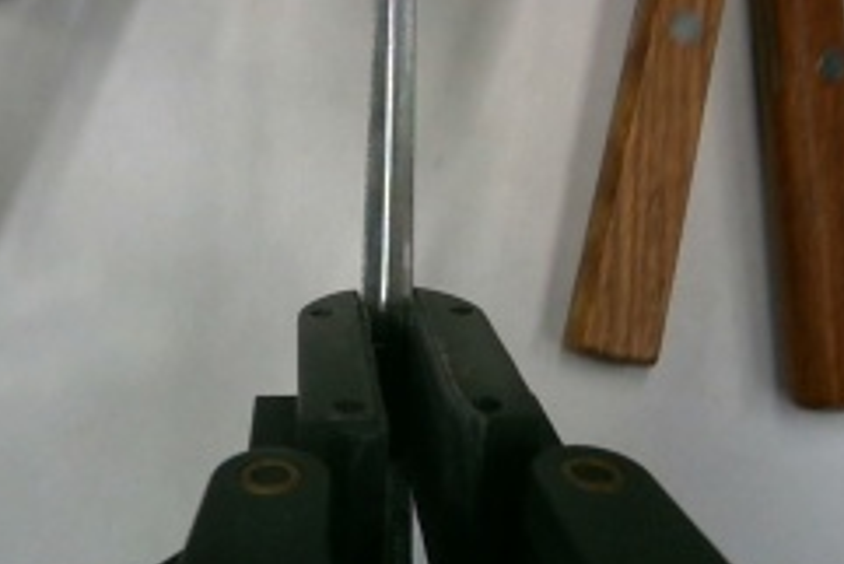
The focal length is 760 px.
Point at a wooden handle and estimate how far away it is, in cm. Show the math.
Pixel: (628, 257)
Opposite edges: (617, 108), (699, 124)
Size in the image = sqrt((699 - 617)^2 + (124 - 108)^2) = 84 px
Real size: about 1.4 cm
Depth = focal length * real size / size in the image = 760 * 1.4 / 84 = 12.7 cm
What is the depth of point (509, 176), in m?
0.146
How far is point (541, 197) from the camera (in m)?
0.145
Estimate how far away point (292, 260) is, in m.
0.145
